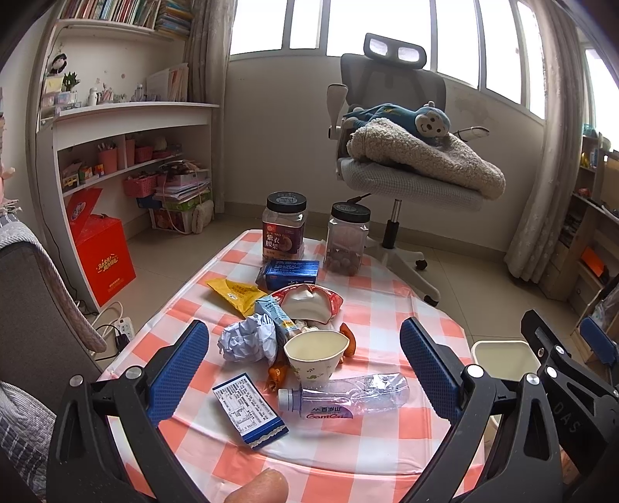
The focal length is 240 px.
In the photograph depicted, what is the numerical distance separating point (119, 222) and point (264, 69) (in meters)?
1.14

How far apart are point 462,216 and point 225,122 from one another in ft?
5.27

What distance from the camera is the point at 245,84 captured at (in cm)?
113.5

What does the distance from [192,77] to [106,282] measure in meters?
1.23

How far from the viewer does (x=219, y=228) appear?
1.38m

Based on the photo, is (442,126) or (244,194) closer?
(442,126)

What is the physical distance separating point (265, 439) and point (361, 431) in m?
0.13

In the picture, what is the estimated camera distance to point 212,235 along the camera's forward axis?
130.0 centimetres

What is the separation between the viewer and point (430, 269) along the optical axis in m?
1.15

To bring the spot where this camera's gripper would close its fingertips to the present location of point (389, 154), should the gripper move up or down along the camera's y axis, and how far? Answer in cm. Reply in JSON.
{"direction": "up", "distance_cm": 30.7}

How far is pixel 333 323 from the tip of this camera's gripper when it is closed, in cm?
32.6

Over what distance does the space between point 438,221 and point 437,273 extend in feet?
1.28

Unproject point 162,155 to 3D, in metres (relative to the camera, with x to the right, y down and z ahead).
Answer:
(-0.826, -0.585, 1.115)

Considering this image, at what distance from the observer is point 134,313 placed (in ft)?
2.33

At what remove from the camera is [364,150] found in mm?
585

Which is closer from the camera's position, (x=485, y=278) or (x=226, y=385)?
(x=226, y=385)

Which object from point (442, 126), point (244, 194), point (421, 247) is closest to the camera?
point (442, 126)

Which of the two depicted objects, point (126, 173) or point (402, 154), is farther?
point (126, 173)

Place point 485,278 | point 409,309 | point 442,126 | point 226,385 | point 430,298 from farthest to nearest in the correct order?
1. point 485,278
2. point 430,298
3. point 442,126
4. point 409,309
5. point 226,385

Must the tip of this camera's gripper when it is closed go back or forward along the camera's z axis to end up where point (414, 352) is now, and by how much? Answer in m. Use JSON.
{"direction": "back", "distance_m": 0.037}

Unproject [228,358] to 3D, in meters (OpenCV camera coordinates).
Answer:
(-0.117, 0.157, 0.329)

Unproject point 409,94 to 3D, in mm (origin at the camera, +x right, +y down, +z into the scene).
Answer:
(488, -748, 840)

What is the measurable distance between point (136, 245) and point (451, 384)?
4.863 feet

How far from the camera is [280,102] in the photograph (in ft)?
3.83

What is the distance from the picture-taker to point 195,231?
4.253ft

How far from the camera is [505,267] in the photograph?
1225 mm

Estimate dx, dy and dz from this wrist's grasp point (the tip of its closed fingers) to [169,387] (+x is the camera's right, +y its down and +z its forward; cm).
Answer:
(-5.0, 1.4, -6.2)
